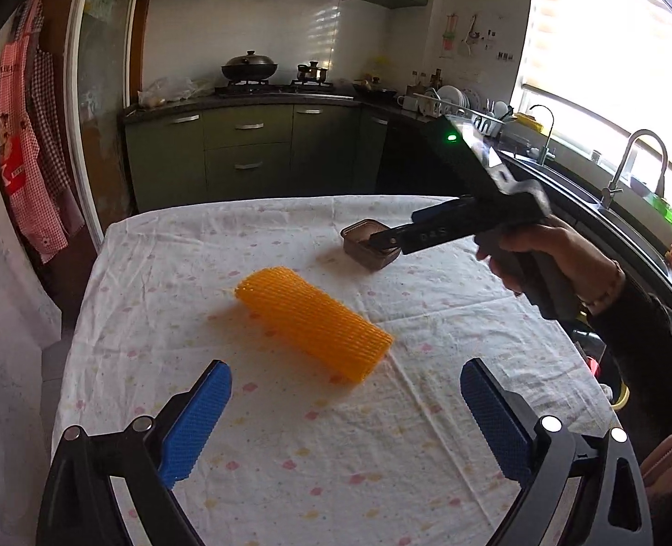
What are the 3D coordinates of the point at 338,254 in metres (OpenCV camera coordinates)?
(0.003, -0.023, 0.356)

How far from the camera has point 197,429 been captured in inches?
3.00

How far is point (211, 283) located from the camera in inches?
11.36

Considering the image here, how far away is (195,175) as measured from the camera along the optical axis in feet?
4.180

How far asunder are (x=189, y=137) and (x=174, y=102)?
0.942 feet

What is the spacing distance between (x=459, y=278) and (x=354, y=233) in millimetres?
151

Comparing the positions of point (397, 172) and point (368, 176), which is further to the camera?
point (368, 176)

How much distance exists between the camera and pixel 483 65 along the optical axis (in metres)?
1.154

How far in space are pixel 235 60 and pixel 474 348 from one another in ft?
5.409

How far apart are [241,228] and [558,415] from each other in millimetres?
443

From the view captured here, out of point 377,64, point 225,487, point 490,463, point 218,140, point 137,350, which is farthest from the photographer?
point 377,64

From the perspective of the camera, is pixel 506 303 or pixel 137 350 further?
pixel 506 303

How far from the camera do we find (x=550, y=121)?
970 millimetres

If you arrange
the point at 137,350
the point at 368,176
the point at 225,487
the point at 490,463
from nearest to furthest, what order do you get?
the point at 225,487
the point at 490,463
the point at 137,350
the point at 368,176

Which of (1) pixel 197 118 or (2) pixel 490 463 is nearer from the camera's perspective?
(2) pixel 490 463

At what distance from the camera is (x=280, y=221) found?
38.5 cm

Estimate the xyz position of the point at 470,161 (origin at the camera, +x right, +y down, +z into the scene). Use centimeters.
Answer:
(10.3, -8.7, 19.2)

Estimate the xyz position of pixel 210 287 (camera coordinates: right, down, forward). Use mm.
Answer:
(-134, 14, 285)

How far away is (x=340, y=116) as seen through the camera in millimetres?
1417

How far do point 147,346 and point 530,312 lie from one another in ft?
1.467

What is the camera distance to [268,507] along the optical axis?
137 mm

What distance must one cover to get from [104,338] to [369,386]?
0.853 ft

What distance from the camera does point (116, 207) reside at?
0.936 metres
